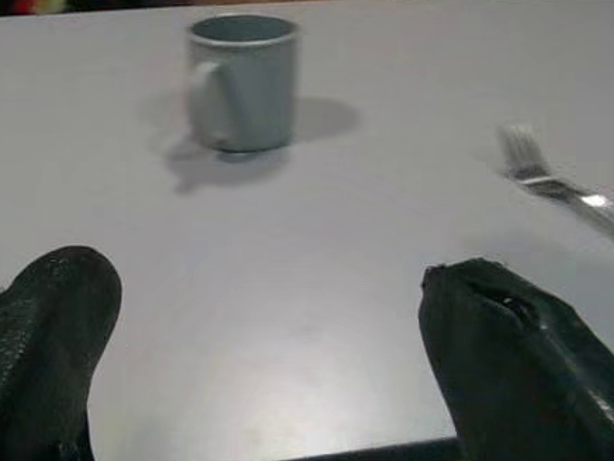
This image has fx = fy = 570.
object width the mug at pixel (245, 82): 7.5cm.
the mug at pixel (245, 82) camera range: 37.0cm.
